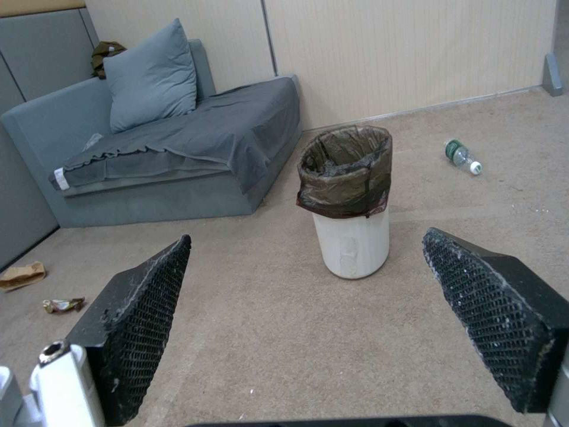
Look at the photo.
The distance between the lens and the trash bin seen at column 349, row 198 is 66.9 centimetres.
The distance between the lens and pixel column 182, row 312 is 83.8 centimetres.
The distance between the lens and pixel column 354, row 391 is 52.3 centimetres.
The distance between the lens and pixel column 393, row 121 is 145.6 centimetres.
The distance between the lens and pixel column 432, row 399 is 47.8 centimetres.
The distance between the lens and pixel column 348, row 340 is 60.6 centimetres.
